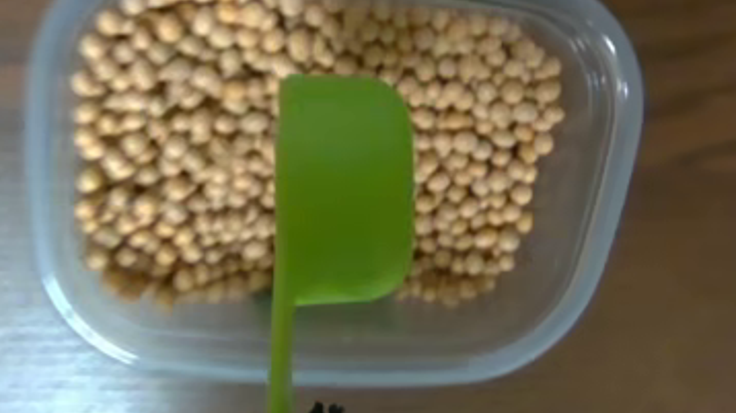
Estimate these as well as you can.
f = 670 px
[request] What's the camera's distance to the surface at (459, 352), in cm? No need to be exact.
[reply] Roughly 20 centimetres.
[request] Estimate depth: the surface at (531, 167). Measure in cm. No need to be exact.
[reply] Roughly 21 centimetres.
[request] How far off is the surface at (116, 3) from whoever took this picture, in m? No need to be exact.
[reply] Roughly 0.15 metres.
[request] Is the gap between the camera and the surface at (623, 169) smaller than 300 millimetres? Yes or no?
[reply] Yes.
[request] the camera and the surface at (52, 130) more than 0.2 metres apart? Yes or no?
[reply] No.
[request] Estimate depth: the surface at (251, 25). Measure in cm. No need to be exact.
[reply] Roughly 17 centimetres.
